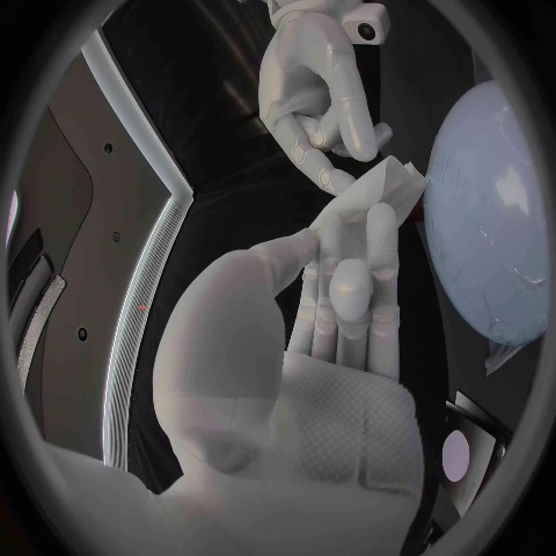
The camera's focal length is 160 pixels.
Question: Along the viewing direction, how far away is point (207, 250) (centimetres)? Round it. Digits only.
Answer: 106

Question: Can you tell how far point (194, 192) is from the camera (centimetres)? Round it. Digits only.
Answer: 137

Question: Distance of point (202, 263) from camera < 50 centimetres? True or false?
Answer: False.

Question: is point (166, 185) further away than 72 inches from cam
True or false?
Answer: False.

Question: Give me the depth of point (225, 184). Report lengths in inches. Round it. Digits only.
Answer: 49

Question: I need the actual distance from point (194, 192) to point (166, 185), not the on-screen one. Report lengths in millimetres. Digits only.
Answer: 322

